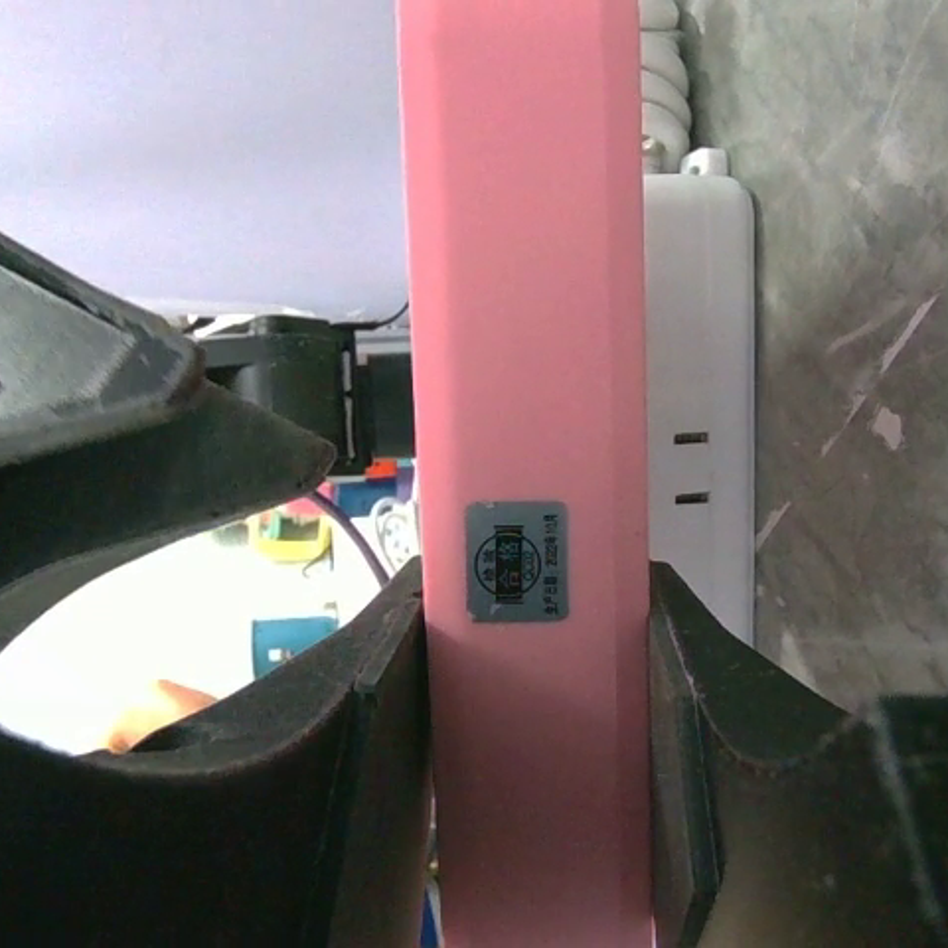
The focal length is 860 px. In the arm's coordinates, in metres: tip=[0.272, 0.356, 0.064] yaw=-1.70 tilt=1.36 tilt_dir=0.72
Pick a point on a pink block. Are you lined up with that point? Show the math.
Pink block: pixel (520, 68)
Spot straight below the gripper: (828, 554)
Error right in the picture ≈ 0.033 m (measured in the arm's xy plane; from this camera angle, the point appears left of the landing spot)
Error up in the picture ≈ 0.074 m
Picture right, in the arm's axes = (cos(yaw), sin(yaw)) = (cos(-1.70), sin(-1.70)) = (-0.129, -0.992)
Picture up, in the arm's axes = (-sin(yaw), cos(yaw)) = (0.992, -0.129)
Move = error right × picture right + error up × picture up = 0.033 × (-0.129, -0.992) + 0.074 × (0.992, -0.129) = (0.069, -0.042) m
Goal = tip + move = (0.272, 0.356) + (0.069, -0.042) = (0.341, 0.314) m
Length of the move = √(0.069² + (-0.042)²) = 0.081 m
Lined up (within 0.02 m)? 0.081 ≥ 0.02, so no
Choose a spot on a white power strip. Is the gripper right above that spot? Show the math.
White power strip: pixel (702, 222)
Spot straight below the gripper: (828, 554)
Error right in the picture ≈ -0.029 m
Error up in the picture ≈ 0.064 m
Picture right, in the arm's axes = (cos(yaw), sin(yaw)) = (cos(-1.70), sin(-1.70)) = (-0.129, -0.992)
Picture up, in the arm's axes = (-sin(yaw), cos(yaw)) = (0.992, -0.129)
Move = error right × picture right + error up × picture up = -0.029 × (-0.129, -0.992) + 0.064 × (0.992, -0.129) = (0.067, 0.021) m
Goal = tip + move = (0.272, 0.356) + (0.067, 0.021) = (0.339, 0.377) m
Length of the move = √(0.067² + 0.021²) = 0.070 m
Lined up (within 0.02 m)? 0.070 ≥ 0.02, so no
